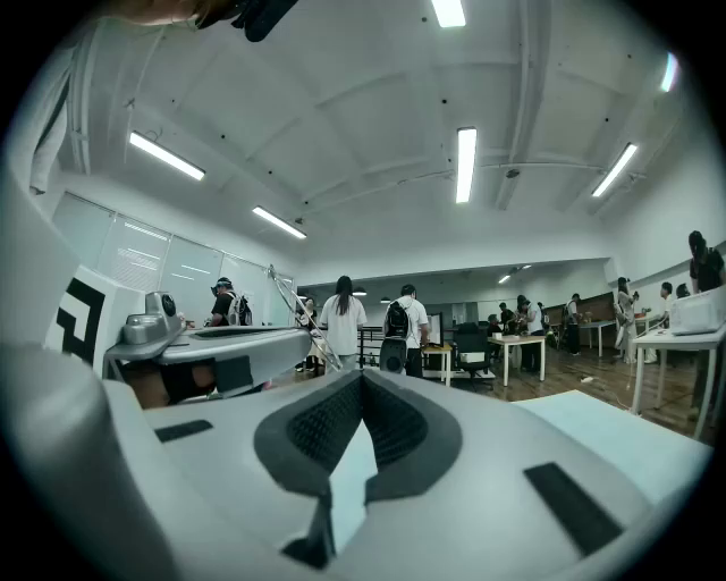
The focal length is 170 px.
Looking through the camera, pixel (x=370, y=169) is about nine feet away.
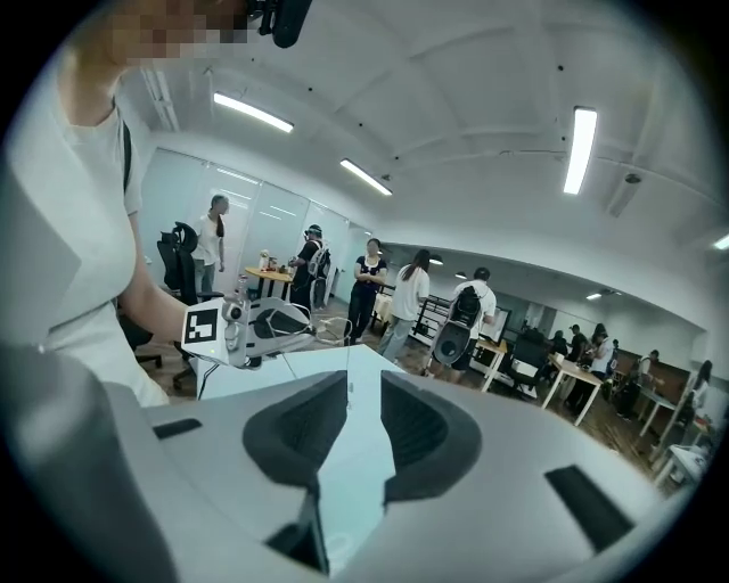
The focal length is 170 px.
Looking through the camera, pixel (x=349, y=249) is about fifteen feet away.
